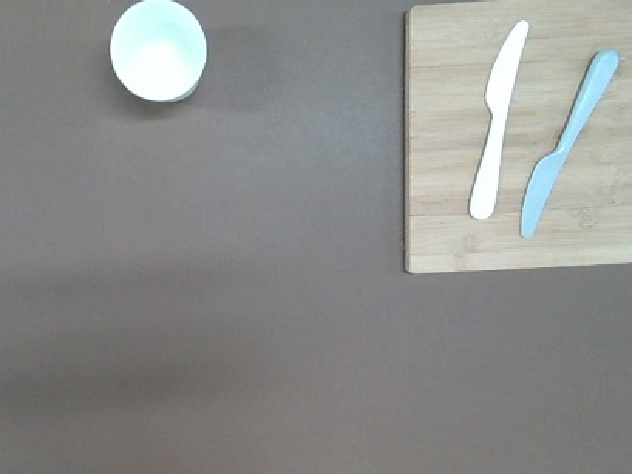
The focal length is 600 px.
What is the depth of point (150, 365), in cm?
61.0
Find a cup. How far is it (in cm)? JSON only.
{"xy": [156, 40], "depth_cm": 52.8}
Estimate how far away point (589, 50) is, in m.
0.53
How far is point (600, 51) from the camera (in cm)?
53.3
